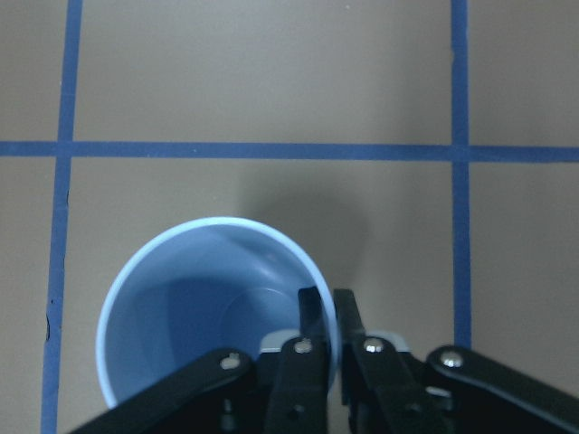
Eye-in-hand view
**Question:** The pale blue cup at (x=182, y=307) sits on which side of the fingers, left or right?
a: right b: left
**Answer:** b: left

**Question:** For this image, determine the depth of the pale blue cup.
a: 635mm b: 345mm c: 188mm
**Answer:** c: 188mm

